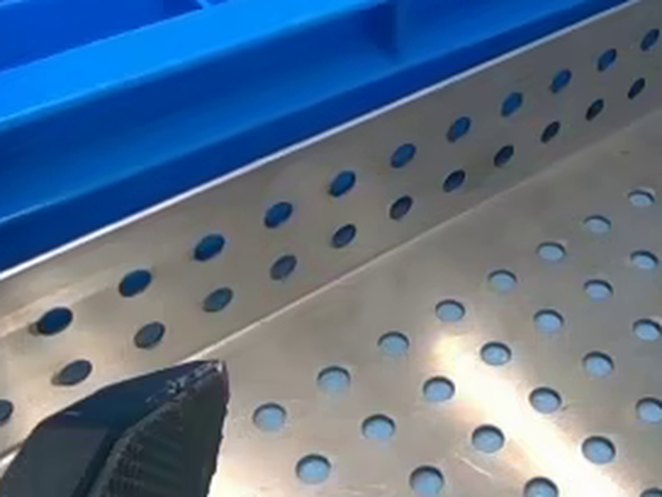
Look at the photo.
Camera distance of the spot at column 361, row 332? Answer in a sentence. Answer: The spot at column 361, row 332 sits about 218 millimeters away.
How far away from the viewer does the spot at column 66, row 298 sit? Tell me briefly. Answer: Approximately 186 millimeters.
For the log: distance between the spot at column 434, row 127 and the spot at column 463, row 186? Tell me briefly. Answer: ~25 millimeters
I want to know how far the spot at column 434, row 127 is from the camera. Tell me briefly. Answer: 217 millimeters.
